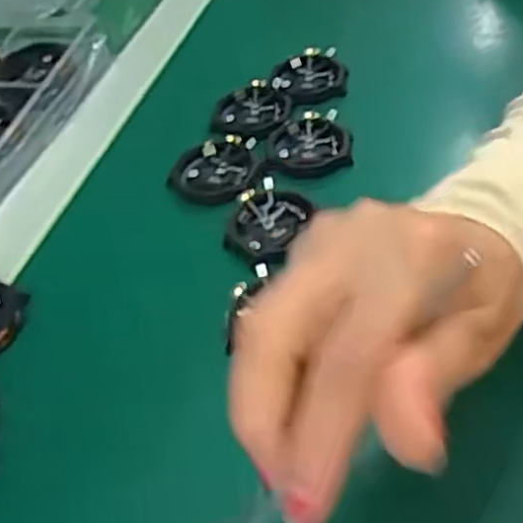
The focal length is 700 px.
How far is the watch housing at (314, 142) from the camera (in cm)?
43.3
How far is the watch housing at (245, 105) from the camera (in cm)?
45.5
